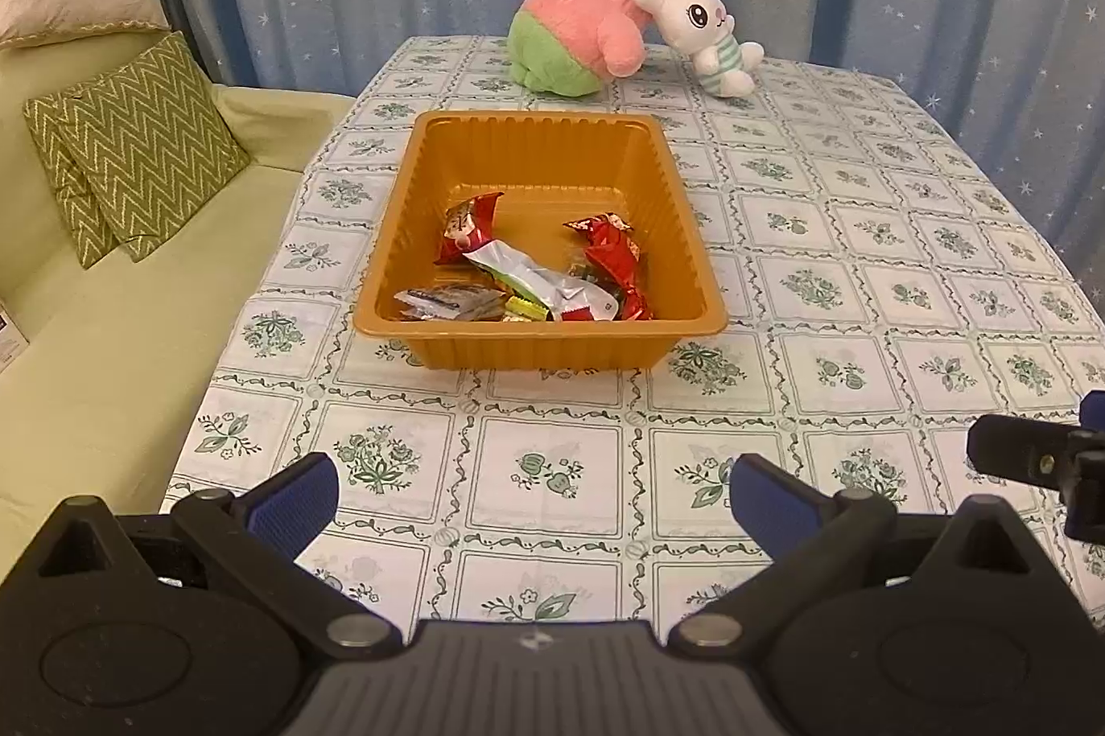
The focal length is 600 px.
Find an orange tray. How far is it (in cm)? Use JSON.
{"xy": [562, 168], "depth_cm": 53.3}
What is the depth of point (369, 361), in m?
0.39
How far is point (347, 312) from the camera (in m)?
0.42
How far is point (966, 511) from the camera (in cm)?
7.3
